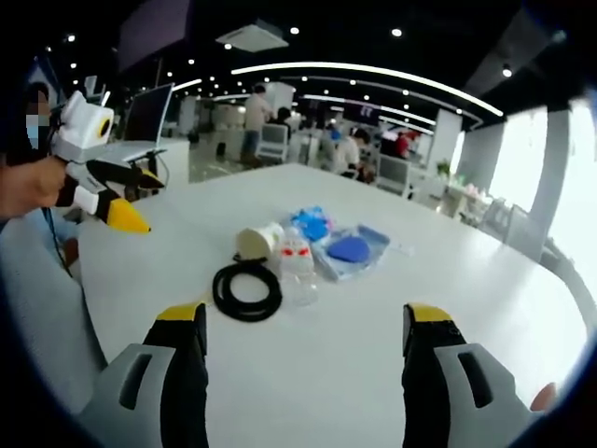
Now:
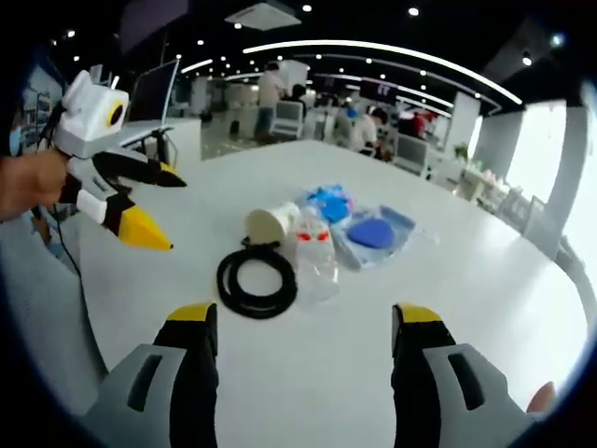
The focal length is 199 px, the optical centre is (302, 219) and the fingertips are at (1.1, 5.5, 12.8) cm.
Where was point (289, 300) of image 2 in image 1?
[275, 306]
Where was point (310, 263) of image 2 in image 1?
[292, 274]
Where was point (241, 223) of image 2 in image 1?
[231, 241]
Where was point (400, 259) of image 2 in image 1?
[376, 271]
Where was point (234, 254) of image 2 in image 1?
[226, 268]
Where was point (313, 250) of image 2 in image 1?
[295, 263]
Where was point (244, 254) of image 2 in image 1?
[236, 268]
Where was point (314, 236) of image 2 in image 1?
[296, 251]
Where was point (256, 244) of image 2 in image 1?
[245, 259]
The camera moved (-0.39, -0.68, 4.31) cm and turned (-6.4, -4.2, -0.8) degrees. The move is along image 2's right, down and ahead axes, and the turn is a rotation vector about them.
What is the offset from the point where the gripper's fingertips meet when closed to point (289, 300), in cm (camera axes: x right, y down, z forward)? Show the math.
Same point in image 1: (275, 306)
Lens distortion: too large to triangulate
Estimated depth ≈ 23.3 cm
Right of the camera ≈ -1.7 cm
Down from the camera ≈ 10.1 cm
Offset = (right, down, depth) − fingertips = (-1.7, 10.1, 23.3) − (1.1, 5.5, 12.8) = (-2.8, 4.6, 10.5) cm
Between the fingers? no
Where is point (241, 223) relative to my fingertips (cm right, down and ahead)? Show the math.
Same point in image 1: (231, 241)
Lens distortion: small
Corrected for the turn = (231, 241) rotated by (6.4, 4.2, 0.8) degrees = (247, 218)
Disparity in x = 247 − 241 = 6 px, too small to triangulate
Estimated depth ≈ 35.8 cm
Right of the camera ≈ -11.5 cm
Down from the camera ≈ 0.7 cm
Offset = (right, down, depth) − fingertips = (-11.5, 0.7, 35.8) − (1.1, 5.5, 12.8) = (-12.6, -4.8, 23.0) cm
Between the fingers? no
